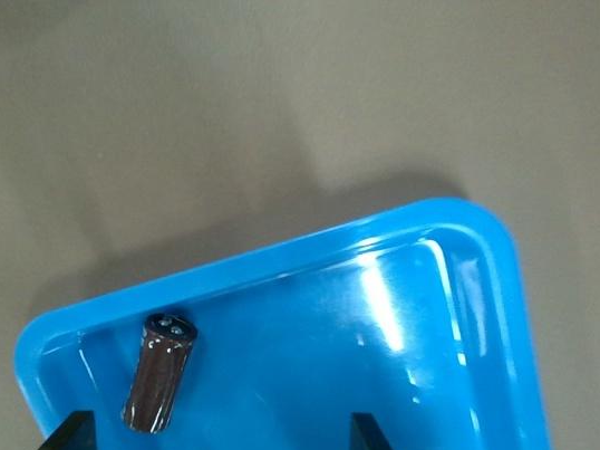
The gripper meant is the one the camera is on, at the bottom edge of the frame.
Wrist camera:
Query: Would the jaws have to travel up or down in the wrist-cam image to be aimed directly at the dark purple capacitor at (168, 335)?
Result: Up.
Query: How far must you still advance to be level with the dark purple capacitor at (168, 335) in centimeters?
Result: Roughly 6.0 cm.
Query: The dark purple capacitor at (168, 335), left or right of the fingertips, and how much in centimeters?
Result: 3.1 cm to the left.
